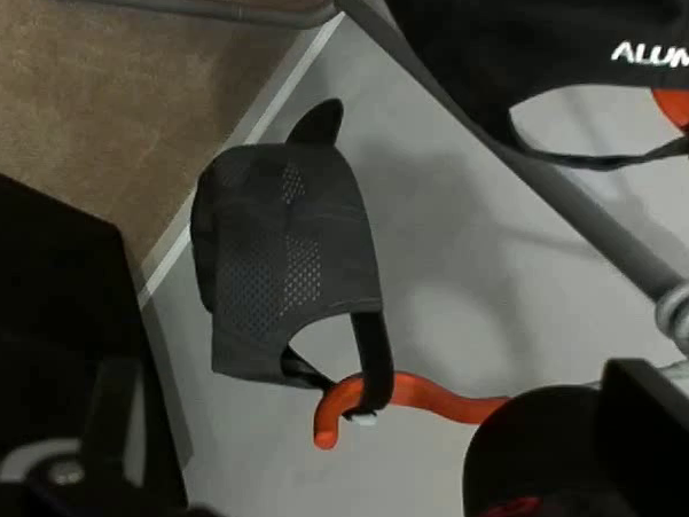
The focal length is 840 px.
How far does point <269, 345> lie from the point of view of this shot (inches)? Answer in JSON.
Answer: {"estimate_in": 20.2}
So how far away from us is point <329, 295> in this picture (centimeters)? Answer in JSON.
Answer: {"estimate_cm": 50.2}
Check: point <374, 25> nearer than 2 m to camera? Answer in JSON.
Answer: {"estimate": true}
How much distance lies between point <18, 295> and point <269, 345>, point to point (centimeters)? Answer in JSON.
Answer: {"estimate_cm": 82.8}
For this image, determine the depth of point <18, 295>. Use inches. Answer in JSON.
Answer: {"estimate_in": 47.7}
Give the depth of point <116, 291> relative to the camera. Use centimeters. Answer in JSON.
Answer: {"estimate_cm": 140.1}
